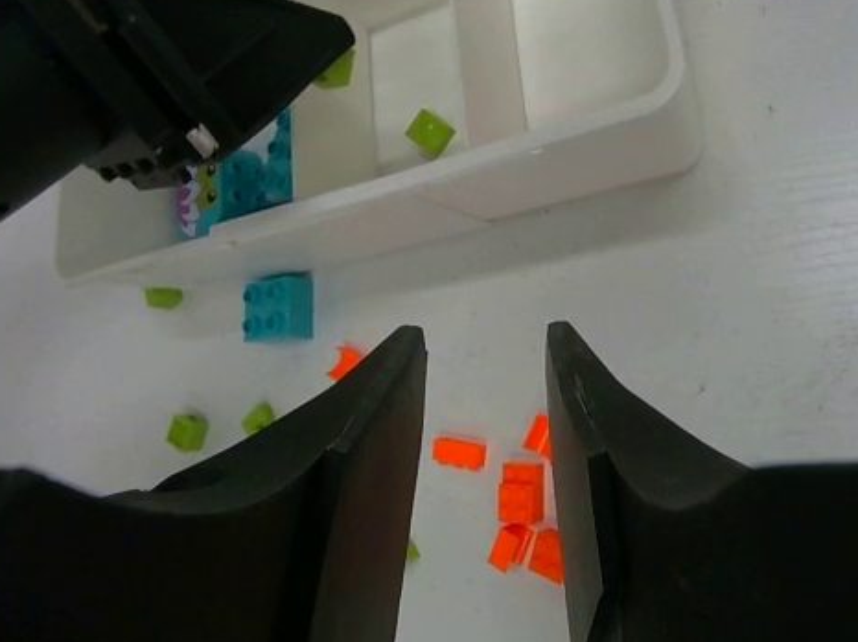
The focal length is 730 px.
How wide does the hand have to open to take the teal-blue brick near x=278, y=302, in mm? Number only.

37

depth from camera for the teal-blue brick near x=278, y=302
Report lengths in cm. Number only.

37.6

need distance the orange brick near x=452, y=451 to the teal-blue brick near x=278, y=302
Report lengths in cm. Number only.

12.2

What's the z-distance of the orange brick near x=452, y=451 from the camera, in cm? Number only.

33.0

